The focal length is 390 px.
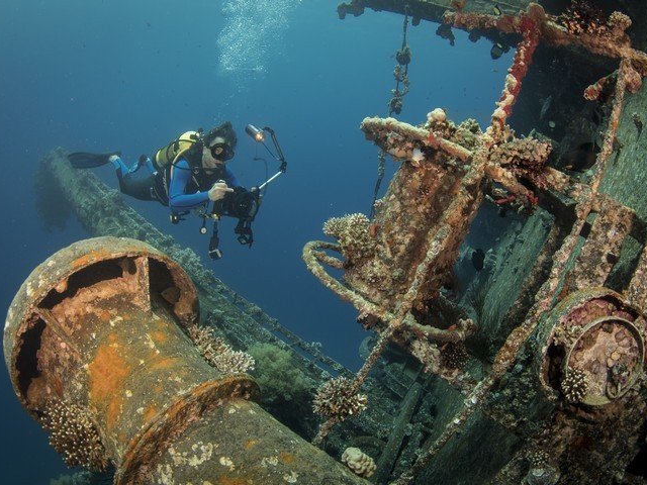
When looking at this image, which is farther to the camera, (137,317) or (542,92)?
(542,92)

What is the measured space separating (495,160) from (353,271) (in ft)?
5.21

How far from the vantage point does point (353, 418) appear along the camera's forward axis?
6.04 metres

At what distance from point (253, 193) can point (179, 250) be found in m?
5.57

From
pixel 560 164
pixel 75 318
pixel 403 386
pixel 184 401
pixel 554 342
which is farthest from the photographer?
pixel 403 386

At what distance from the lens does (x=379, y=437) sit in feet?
19.0

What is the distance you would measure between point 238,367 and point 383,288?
2047mm

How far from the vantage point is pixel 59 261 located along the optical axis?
400 cm

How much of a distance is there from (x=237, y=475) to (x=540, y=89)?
28.5 feet

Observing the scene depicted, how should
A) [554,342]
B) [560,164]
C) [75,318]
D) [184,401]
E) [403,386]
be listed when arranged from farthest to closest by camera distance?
[403,386] > [560,164] > [75,318] > [184,401] > [554,342]

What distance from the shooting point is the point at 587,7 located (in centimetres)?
411

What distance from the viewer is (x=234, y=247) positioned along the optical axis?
67.5 meters

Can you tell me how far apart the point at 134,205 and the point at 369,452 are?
2252 inches

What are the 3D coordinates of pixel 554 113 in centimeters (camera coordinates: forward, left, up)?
(717, -428, 239)

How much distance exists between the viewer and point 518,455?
2.52 m

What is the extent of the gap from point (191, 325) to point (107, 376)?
4.35 ft

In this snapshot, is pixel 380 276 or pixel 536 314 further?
pixel 380 276

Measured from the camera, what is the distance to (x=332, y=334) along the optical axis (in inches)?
2407

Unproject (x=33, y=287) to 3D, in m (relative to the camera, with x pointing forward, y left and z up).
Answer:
(3.89, 2.78, -0.43)

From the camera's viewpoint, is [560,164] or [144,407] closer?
[144,407]

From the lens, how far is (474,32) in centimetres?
783

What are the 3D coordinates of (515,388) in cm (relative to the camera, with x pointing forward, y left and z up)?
(267, -132, -100)

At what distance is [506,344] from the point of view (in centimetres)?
248
